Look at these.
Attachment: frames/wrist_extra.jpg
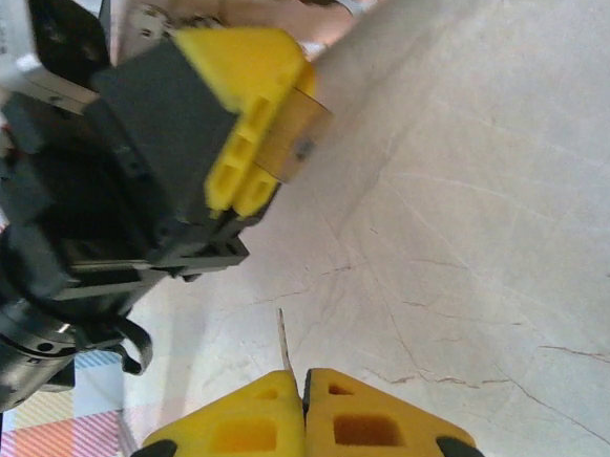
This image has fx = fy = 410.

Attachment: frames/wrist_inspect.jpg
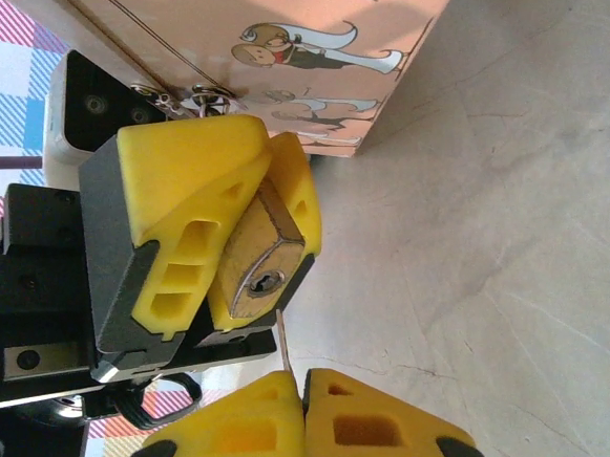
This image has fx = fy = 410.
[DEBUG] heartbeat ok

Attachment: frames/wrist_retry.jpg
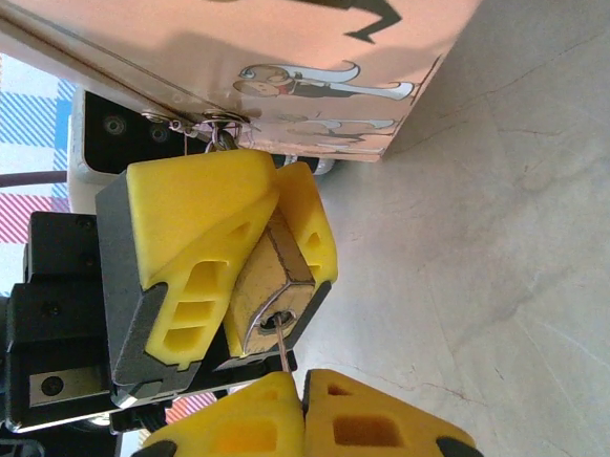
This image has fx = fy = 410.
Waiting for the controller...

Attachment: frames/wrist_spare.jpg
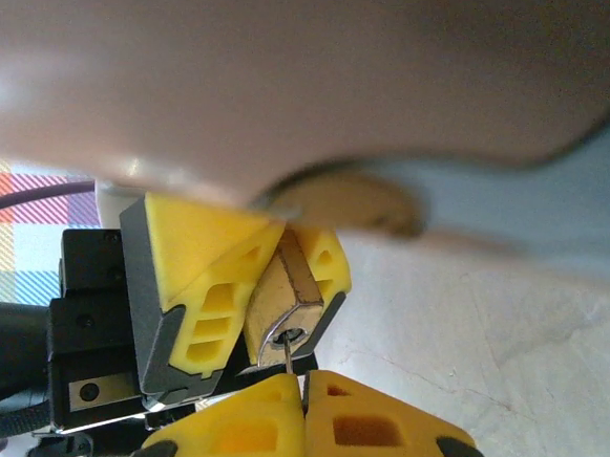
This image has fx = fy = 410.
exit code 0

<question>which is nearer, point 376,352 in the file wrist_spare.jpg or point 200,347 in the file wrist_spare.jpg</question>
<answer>point 200,347 in the file wrist_spare.jpg</answer>
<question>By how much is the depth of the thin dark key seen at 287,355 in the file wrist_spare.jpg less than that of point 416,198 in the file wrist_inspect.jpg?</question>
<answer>3.0 inches</answer>
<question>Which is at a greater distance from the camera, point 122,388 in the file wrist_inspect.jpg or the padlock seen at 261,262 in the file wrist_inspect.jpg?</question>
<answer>point 122,388 in the file wrist_inspect.jpg</answer>
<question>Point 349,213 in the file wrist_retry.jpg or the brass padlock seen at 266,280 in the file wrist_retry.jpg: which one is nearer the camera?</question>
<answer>the brass padlock seen at 266,280 in the file wrist_retry.jpg</answer>
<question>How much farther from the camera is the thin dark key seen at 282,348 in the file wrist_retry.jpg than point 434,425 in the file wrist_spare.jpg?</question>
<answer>1.9 inches</answer>
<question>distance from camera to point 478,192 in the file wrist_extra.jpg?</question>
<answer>5.3 inches</answer>
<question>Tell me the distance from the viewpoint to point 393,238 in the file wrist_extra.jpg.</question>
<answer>6.6 inches</answer>
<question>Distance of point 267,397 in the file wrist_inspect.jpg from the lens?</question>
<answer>3.0 inches</answer>
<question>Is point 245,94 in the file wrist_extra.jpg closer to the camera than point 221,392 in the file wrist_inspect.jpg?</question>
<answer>yes</answer>
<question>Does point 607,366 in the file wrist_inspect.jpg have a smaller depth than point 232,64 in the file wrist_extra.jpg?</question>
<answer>yes</answer>
